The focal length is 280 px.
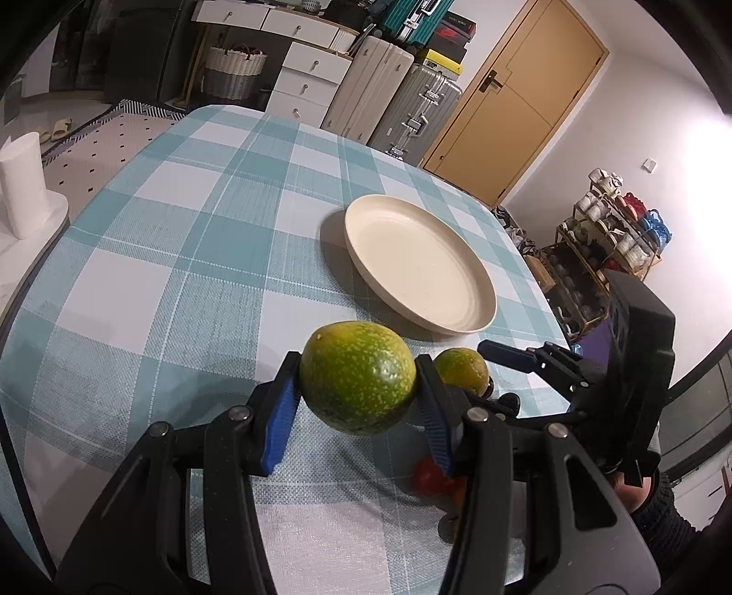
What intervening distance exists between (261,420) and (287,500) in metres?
0.090

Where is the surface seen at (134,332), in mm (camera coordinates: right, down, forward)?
(-145, 29, 137)

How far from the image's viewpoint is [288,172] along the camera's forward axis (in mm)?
333

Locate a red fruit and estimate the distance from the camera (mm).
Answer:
[430,476], 142 mm

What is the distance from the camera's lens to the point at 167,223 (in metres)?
0.200

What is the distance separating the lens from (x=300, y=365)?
112 mm

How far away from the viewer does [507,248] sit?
52.6 cm

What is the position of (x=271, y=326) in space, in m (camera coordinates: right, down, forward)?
(-0.062, 0.028, 0.190)

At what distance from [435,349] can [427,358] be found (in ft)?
0.447

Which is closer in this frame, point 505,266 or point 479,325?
point 479,325

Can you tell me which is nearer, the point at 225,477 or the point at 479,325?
the point at 225,477

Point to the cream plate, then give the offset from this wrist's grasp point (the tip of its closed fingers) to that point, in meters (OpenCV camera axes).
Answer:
[419,263], offset (0.069, -0.062, 0.188)

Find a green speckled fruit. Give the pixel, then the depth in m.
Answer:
(358, 377), 0.095 m

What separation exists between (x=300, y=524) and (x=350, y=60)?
1.694 m

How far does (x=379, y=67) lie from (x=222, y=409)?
162.6cm

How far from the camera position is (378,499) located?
14.1cm

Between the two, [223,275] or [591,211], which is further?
[591,211]

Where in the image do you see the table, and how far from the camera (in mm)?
[192,256], 194 mm

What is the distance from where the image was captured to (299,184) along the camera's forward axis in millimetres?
324

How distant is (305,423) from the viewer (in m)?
0.157

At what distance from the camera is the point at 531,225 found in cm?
209.7
